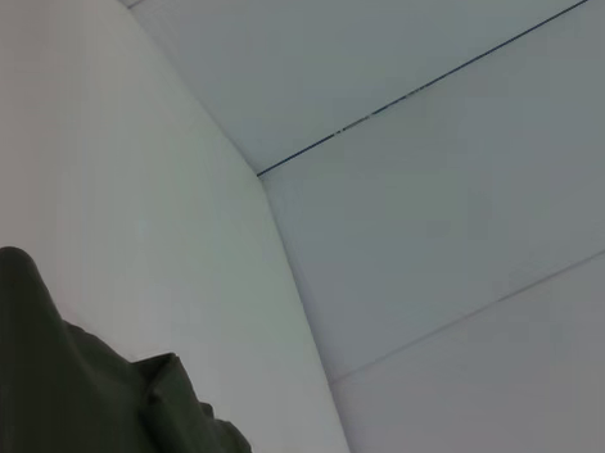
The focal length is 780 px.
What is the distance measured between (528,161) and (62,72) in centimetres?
67.2

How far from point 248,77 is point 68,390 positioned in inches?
31.02

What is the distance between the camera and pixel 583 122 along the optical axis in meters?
1.073

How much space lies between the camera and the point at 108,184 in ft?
2.060

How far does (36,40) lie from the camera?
62.8 cm

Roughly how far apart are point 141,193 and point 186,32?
1.294 feet

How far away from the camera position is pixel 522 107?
112.8 centimetres

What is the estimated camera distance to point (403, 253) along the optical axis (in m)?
1.102

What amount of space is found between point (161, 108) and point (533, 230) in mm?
504

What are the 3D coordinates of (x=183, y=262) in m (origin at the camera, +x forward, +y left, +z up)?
(0.711, 0.109, -0.033)

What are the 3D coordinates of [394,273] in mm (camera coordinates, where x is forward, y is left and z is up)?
(1093, -129, -66)

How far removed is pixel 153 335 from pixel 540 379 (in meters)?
0.542

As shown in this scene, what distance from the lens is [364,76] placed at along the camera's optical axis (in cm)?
115.6

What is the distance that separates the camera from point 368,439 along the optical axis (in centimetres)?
99.3

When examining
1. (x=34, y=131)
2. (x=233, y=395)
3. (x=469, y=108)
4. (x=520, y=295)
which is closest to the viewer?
(x=34, y=131)

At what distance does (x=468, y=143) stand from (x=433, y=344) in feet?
1.016

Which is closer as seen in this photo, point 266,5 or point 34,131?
point 34,131

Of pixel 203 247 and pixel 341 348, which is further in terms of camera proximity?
pixel 341 348

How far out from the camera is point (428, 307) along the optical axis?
1.045 m

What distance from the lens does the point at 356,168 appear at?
3.976ft

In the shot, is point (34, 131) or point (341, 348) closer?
point (34, 131)

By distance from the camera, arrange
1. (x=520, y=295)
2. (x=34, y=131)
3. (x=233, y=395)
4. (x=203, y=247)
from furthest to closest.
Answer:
(x=520, y=295) > (x=203, y=247) > (x=233, y=395) > (x=34, y=131)

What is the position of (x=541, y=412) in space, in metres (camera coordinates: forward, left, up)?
(0.915, -0.274, -0.214)
